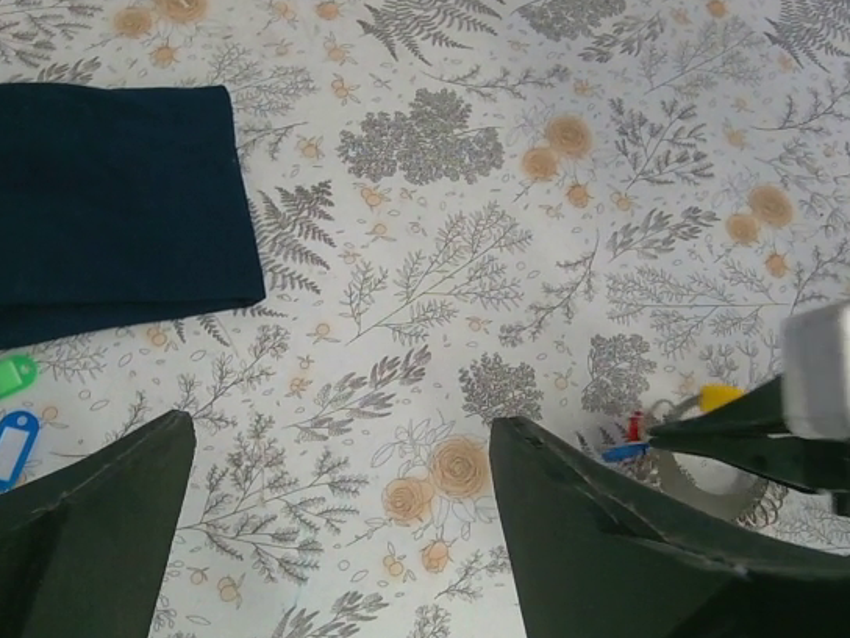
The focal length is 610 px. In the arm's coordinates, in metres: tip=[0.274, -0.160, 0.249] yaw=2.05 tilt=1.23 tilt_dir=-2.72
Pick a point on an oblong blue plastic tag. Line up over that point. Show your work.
Oblong blue plastic tag: at (8, 452)
Going straight down, the gripper lands at: (279, 512)
Error right in the picture: about -0.159 m
Error up in the picture: about 0.030 m
Picture right, in the arm's axes = (cos(yaw), sin(yaw)) = (cos(2.05), sin(2.05)) = (-0.461, 0.887)
Picture up, in the arm's axes = (-sin(yaw), cos(yaw)) = (-0.887, -0.461)
Move = error right * picture right + error up * picture up = -0.159 * (-0.461, 0.887) + 0.030 * (-0.887, -0.461) = (0.047, -0.155) m
Goal = tip + move = (0.274, -0.160) + (0.047, -0.155) = (0.321, -0.315) m
Distance to move = sqrt(0.047^2 + (-0.155)^2) = 0.162 m
Lined up before the move (within 0.02 m)? 0.162 >= 0.02, so no
